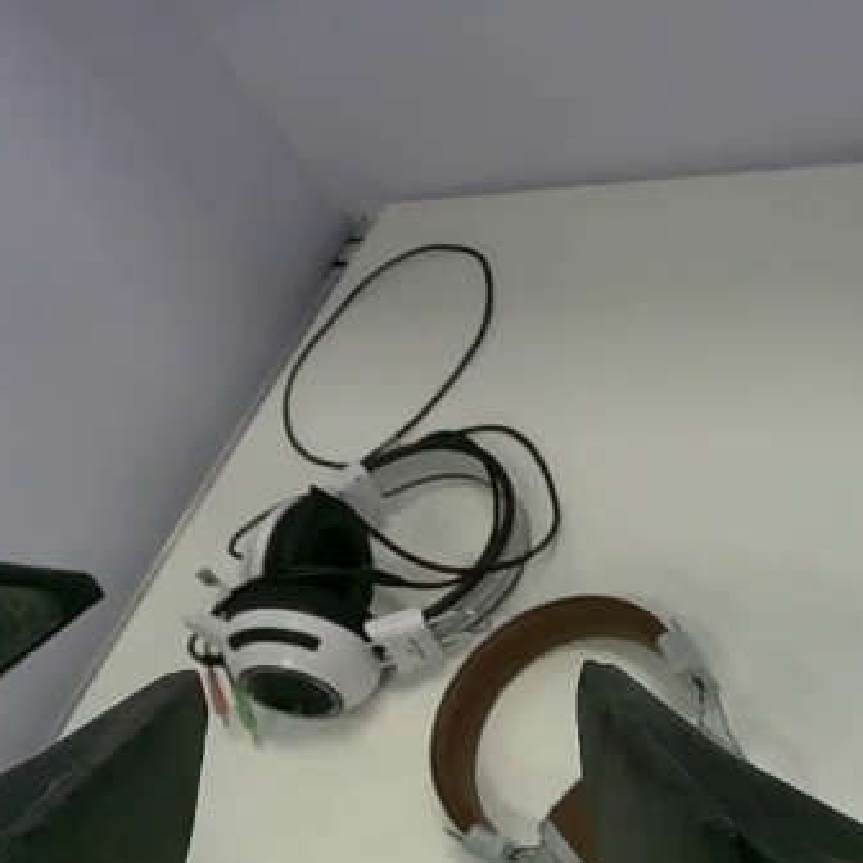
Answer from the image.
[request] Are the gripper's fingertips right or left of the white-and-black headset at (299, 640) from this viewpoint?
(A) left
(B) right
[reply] B
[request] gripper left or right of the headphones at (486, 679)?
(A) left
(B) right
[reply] A
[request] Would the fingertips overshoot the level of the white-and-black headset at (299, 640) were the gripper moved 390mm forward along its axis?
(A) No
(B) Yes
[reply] B
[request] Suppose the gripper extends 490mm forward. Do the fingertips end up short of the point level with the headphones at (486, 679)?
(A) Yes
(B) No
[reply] B
